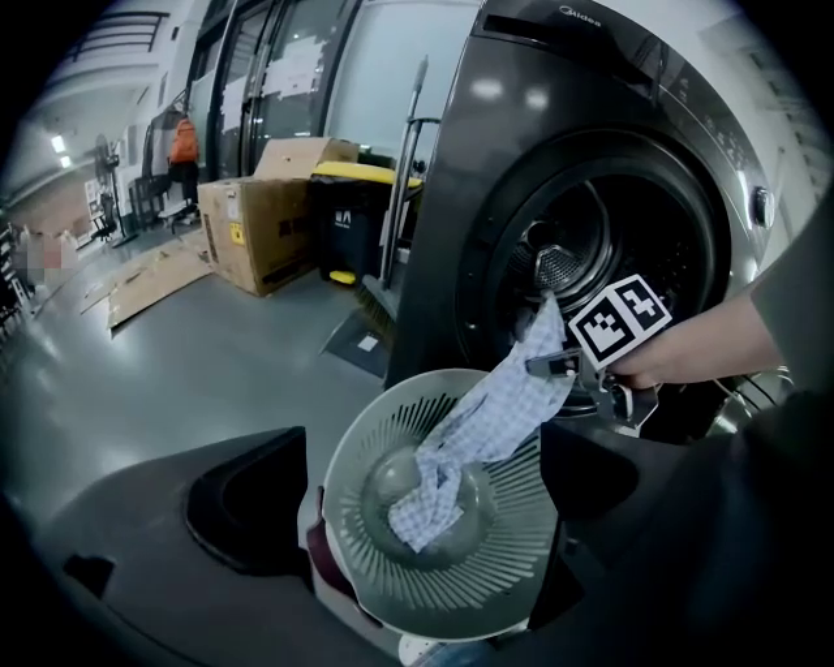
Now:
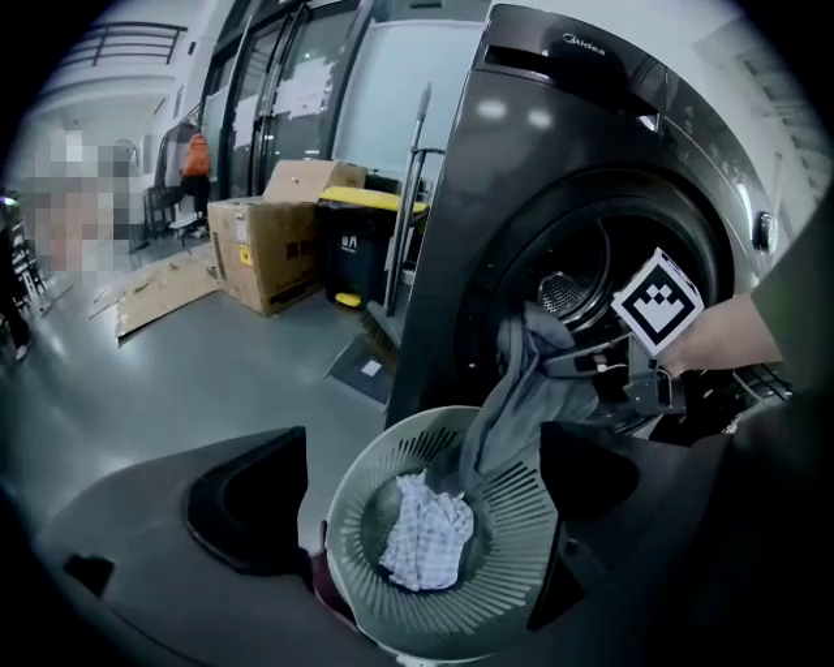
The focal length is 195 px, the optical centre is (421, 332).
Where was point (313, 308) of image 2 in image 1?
[307, 286]
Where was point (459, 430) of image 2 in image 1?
[459, 397]
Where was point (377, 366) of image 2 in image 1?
[373, 341]
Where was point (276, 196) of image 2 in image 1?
[267, 174]
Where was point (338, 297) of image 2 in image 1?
[332, 275]
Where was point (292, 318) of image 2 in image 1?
[286, 297]
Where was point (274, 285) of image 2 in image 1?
[267, 264]
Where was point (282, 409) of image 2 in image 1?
[279, 386]
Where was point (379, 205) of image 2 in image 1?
[374, 178]
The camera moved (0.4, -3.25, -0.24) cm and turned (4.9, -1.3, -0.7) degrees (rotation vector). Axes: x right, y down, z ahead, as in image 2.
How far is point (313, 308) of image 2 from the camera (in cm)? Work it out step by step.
In image 1: (307, 286)
Lens distortion: too large to triangulate
Estimated depth ≈ 89.4 cm
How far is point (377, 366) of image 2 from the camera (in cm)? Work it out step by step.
In image 1: (373, 341)
Lens distortion: small
Without the rotation = (373, 341) rotated by (-4.9, 1.3, 0.7) degrees = (377, 357)
Disparity in y = 357 − 366 = -9 px, too small to triangulate
Estimated depth ≈ 69.8 cm
